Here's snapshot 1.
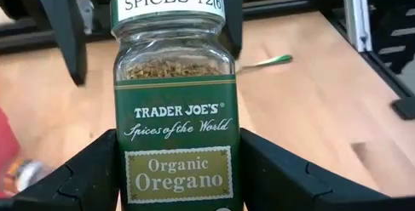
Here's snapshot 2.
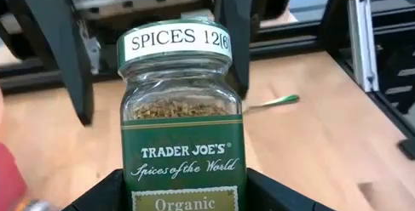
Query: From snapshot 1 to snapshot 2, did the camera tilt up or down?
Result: Up
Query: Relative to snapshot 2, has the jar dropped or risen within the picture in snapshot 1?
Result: Risen
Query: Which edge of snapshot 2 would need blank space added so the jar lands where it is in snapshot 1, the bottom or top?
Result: Bottom
